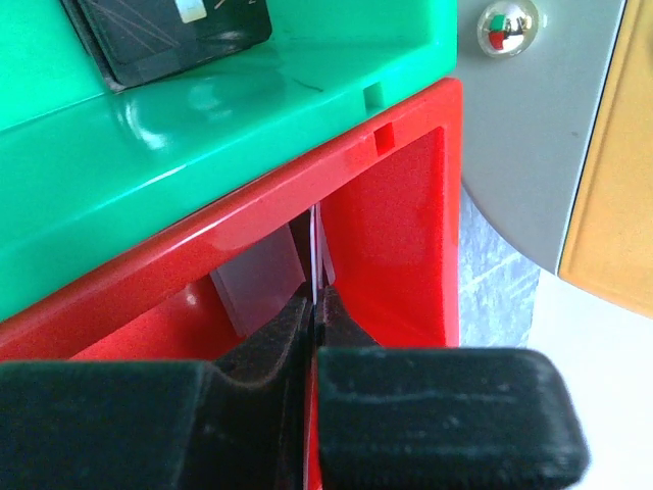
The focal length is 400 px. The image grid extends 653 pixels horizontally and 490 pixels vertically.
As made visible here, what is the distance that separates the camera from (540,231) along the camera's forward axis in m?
0.190

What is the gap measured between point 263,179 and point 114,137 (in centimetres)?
3.4

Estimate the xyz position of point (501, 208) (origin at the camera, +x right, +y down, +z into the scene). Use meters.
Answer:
(0.084, -0.017, 0.202)

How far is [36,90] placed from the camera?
109 mm

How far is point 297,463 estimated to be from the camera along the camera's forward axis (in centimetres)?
7.5

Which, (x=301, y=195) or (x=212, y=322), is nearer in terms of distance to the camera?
(x=301, y=195)

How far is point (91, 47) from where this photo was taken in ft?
0.364

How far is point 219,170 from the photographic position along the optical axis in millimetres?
71

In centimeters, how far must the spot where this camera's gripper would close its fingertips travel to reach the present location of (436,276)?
4.2

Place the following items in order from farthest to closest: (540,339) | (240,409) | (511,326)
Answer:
(540,339) → (511,326) → (240,409)

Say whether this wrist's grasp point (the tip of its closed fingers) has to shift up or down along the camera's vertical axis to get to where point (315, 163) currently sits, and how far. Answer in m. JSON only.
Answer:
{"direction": "up", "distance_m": 0.033}

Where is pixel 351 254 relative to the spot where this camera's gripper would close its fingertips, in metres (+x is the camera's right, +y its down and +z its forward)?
(0.011, -0.011, 0.040)

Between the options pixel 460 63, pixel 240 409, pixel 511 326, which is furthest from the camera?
pixel 511 326

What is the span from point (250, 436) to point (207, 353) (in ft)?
0.452

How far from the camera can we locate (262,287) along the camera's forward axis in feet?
0.576

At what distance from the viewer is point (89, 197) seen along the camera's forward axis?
0.202ft

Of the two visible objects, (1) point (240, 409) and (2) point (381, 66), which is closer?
(1) point (240, 409)

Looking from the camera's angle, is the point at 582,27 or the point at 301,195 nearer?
the point at 301,195

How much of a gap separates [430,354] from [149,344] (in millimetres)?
152

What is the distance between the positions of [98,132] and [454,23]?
9.2cm

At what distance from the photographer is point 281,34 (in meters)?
0.137

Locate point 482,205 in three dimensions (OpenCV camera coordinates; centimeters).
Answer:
(7.8, -1.9, 21.0)

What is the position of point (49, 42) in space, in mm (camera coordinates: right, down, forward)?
(-77, -54, 108)

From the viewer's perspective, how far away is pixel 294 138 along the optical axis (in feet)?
0.265

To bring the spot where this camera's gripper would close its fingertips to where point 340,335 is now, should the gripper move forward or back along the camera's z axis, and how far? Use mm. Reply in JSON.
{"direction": "back", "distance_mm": 56}

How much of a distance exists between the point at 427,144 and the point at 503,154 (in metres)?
0.087

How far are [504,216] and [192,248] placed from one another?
173mm
